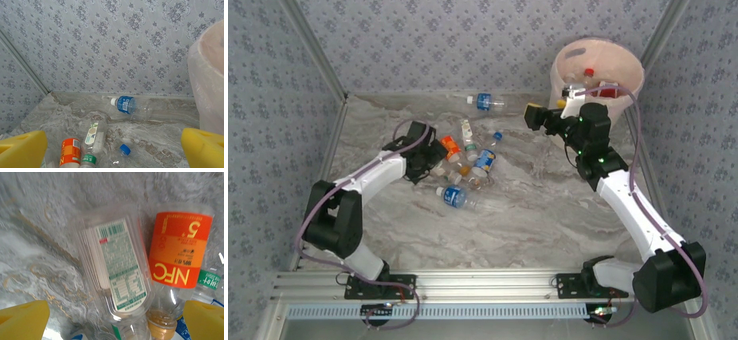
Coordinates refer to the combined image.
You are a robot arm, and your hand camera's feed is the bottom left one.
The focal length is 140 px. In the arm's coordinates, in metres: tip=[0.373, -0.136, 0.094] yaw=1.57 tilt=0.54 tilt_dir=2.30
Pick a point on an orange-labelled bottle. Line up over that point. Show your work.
Orange-labelled bottle: pixel (177, 252)
Spot straight below the gripper: (105, 297)
Gap right in the picture ≈ 0.075 m
Gap up in the picture ≈ 0.034 m
Picture right, in the arm's axes = (cos(yaw), sin(yaw)) = (cos(1.57), sin(1.57)) = (0.001, 1.000)
Picture up, in the arm's axes = (-sin(yaw), cos(yaw)) = (-1.000, 0.001)
Move = gap right × picture right + gap up × picture up = 0.075 × (0.001, 1.000) + 0.034 × (-1.000, 0.001) = (-0.034, 0.075) m
New position = tip + move = (0.373, -0.136) + (-0.034, 0.075) = (0.339, -0.061) m
Length of the move = √((-0.034)² + 0.075²) = 0.082 m
Lined up before the move (within 0.02 m)? 0.082 ≥ 0.02, so no
